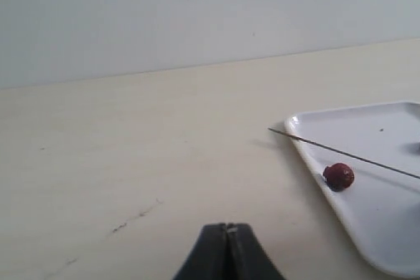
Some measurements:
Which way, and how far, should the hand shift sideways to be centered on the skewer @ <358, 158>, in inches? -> Right 5.9 inches
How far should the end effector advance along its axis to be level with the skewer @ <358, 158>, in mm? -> 321 millimetres
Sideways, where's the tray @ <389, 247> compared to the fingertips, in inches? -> Right 5.5 inches
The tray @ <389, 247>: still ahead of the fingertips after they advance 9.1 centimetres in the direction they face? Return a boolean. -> True
